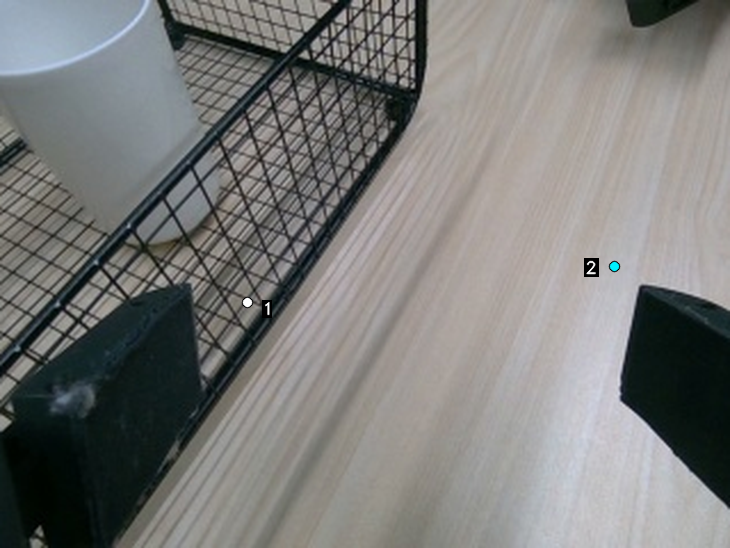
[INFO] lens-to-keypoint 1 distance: 9 in
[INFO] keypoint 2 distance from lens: 9 in
